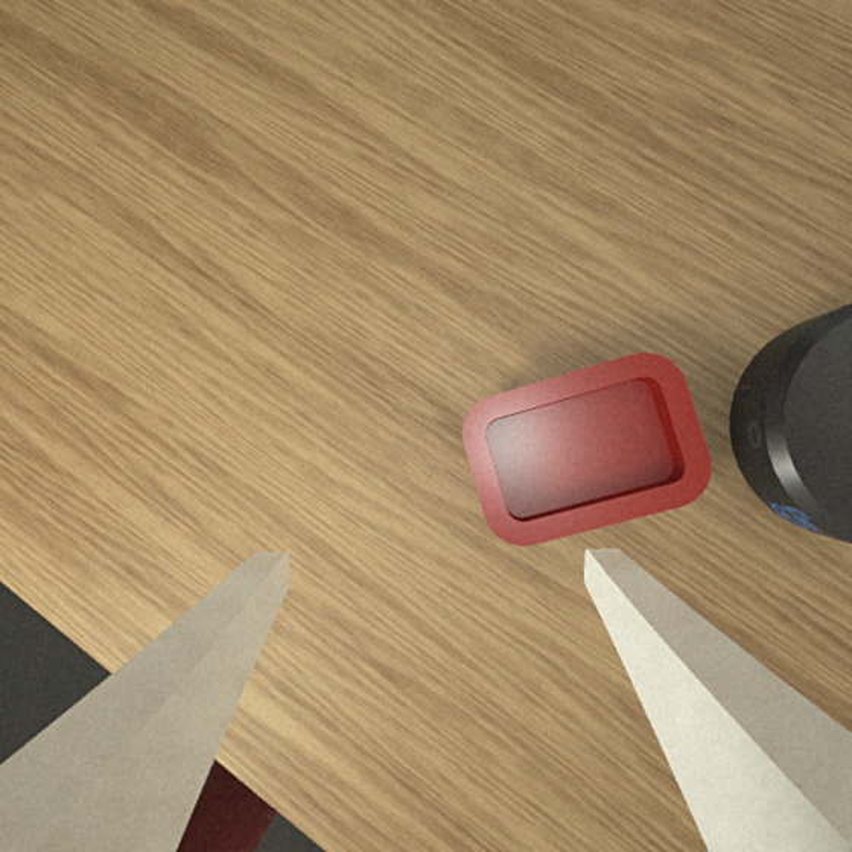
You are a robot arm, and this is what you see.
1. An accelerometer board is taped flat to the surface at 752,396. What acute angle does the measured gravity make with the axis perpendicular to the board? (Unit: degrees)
90°
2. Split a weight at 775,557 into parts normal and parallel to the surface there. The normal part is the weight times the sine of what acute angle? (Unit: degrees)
90°
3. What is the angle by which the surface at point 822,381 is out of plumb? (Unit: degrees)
90°
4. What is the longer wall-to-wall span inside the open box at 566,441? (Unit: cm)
7 centimetres
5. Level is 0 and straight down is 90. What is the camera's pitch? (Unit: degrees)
83°
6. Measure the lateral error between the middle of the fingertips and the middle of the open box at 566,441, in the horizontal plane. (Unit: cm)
5 centimetres
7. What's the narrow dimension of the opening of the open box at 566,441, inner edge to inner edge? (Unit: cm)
4 centimetres
